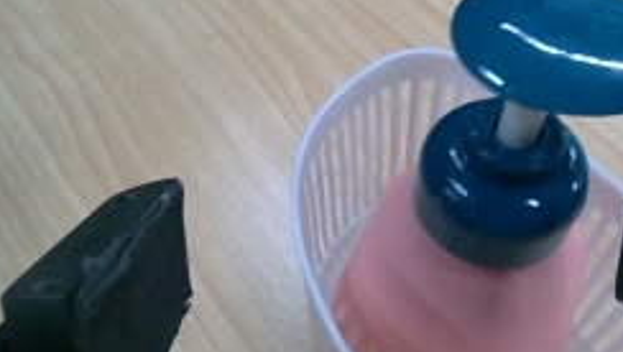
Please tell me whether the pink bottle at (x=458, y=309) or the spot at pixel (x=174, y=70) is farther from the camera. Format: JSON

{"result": "spot at pixel (x=174, y=70)"}

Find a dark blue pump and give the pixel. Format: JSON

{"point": [593, 42]}

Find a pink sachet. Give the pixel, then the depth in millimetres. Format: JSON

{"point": null, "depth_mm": null}

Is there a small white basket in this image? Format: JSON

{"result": true}

